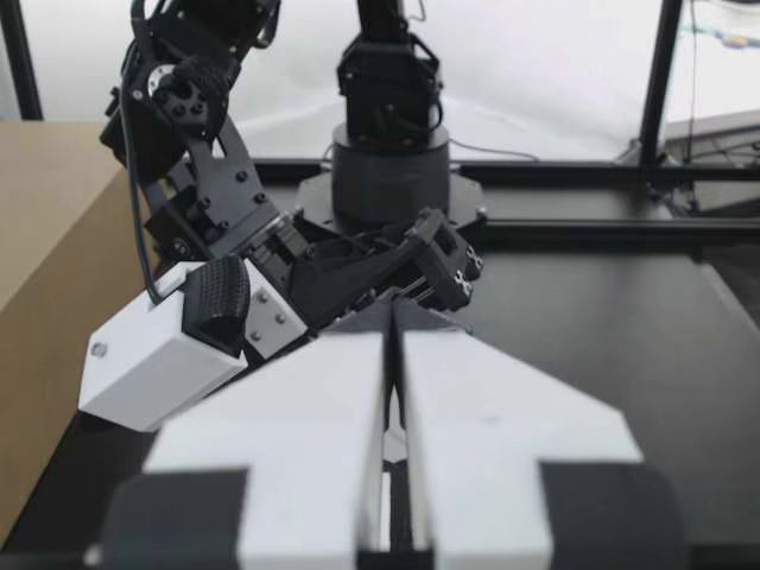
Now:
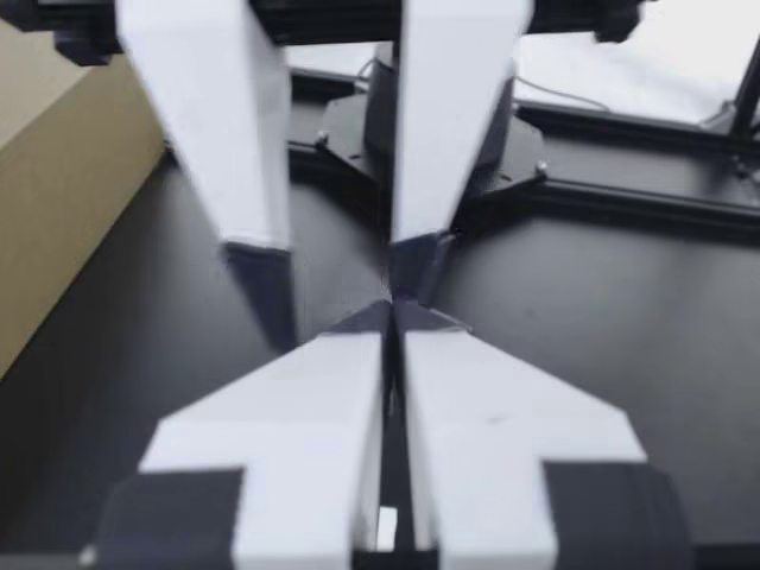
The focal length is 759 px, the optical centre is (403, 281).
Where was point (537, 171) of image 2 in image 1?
[478, 214]
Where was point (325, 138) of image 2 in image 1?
[301, 210]
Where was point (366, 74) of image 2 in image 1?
[329, 156]
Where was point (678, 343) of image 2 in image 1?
[607, 331]
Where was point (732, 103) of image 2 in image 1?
[637, 140]
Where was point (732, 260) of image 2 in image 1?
[647, 264]
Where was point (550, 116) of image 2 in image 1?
[486, 170]
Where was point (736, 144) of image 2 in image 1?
[647, 173]
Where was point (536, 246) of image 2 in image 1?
[485, 273]
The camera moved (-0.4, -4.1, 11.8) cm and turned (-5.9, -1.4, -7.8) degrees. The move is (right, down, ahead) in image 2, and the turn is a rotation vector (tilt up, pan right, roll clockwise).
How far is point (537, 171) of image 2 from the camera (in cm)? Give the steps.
In image 1: (478, 214)
Lens distortion: small
Corrected for the turn = (478, 214) rotated by (5.9, 1.4, 7.8) degrees = (512, 146)
Parallax in x = 512 - 537 = -25 px
Pixels from centre = 512 - 403 = 109 px
Depth = (focal length × move right - pixels from centre × move ahead) / parallax = (759 × (-0.4) - 109 × 11.8) / (-25) = (-303.6 - 1286.2) / (-25) = -1589.8 / (-25) = 63.6 cm
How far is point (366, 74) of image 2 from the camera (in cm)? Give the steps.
In image 1: (329, 156)
Lens distortion: small
Corrected for the turn = (329, 156) rotated by (5.9, 1.4, 7.8) degrees = (370, 67)
Parallax in y = 67 - 74 = -7 px, too small to triangulate
Depth ≈ 81.2 cm
